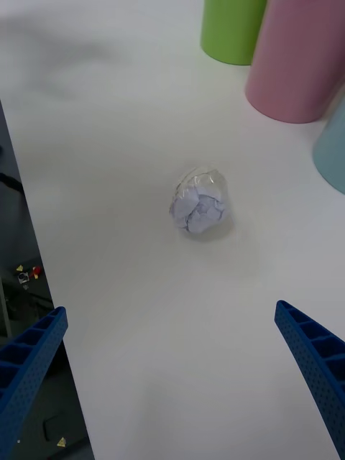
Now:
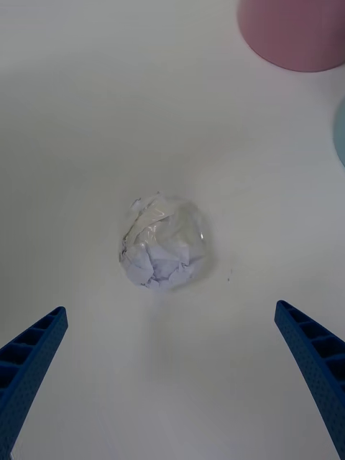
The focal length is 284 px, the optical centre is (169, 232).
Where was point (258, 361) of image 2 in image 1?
[268, 297]
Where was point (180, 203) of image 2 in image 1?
[215, 169]
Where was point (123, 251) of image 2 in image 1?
[177, 194]
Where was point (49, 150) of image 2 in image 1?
[116, 150]
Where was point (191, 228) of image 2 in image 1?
[222, 184]
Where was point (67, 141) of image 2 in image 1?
[130, 146]
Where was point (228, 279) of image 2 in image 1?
[243, 239]
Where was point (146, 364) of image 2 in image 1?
[180, 293]
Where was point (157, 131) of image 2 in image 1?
[192, 146]
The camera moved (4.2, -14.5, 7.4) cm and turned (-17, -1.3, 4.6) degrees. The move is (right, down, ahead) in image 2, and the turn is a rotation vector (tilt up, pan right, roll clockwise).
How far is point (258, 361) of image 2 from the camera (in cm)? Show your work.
In image 1: (268, 297)
Lens distortion: small
Without the rotation = (268, 297) rotated by (17, 1.3, -4.6) degrees = (275, 204)
Disparity in y = 204 - 361 = -157 px
Pixels from centre = 204 - 232 = -28 px
Depth = (focal length · move down - pixels from centre · move ahead) / disparity = (284 · (-14.5) - (-28) · 7.4) / (-157) = (-4118 - (-207.2)) / (-157) = -3910.8 / (-157) = 24.9 cm
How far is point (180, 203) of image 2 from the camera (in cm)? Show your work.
In image 1: (215, 169)
Lens distortion: small
Without the rotation = (215, 169) rotated by (17, 1.3, -4.6) degrees = (218, 66)
Disparity in y = 66 - 203 = -137 px
Pixels from centre = 66 - 232 = -166 px
Depth = (focal length · move down - pixels from centre · move ahead) / disparity = (284 · (-14.5) - (-166) · 7.4) / (-137) = (-4118 - (-1228.4)) / (-137) = -2889.6 / (-137) = 21.1 cm
